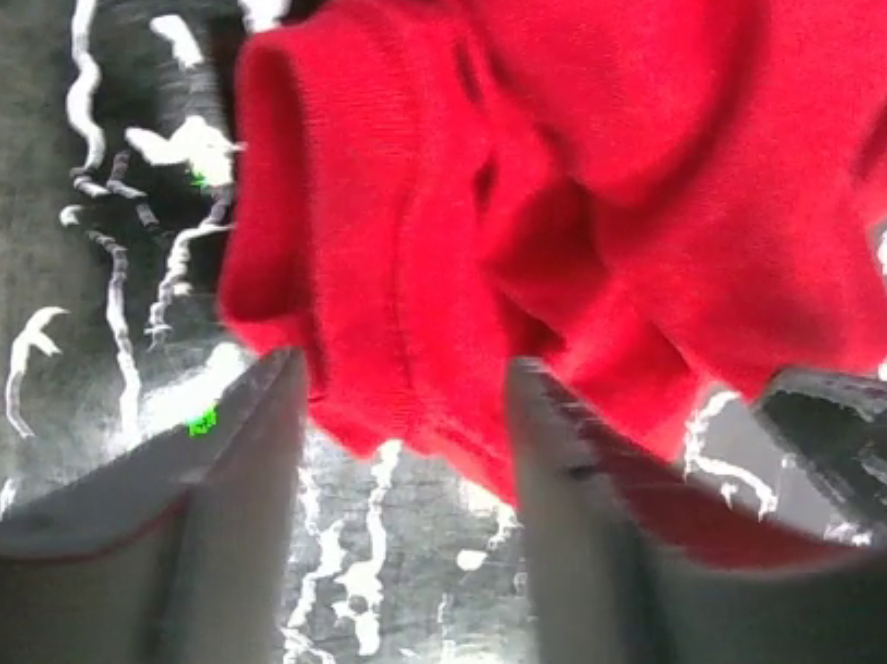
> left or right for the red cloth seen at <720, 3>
right
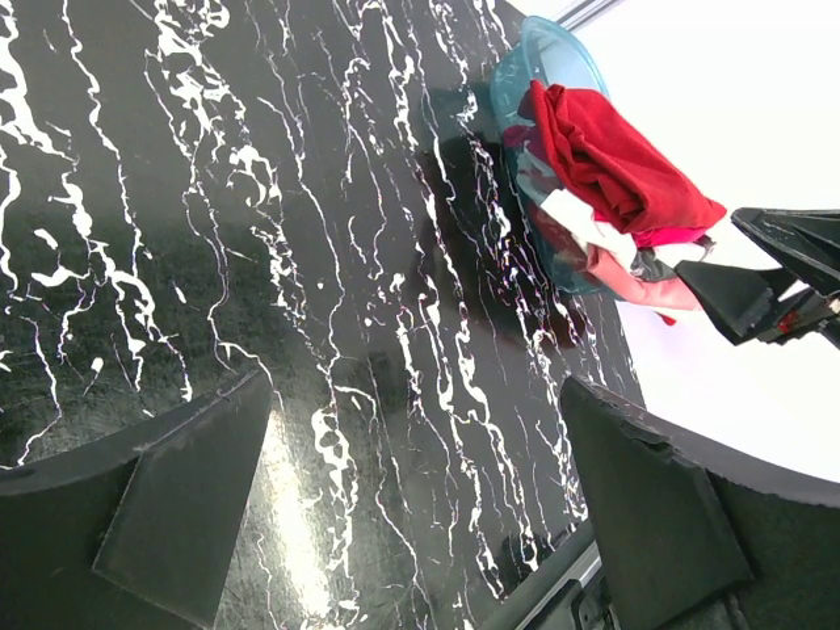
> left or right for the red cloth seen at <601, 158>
right
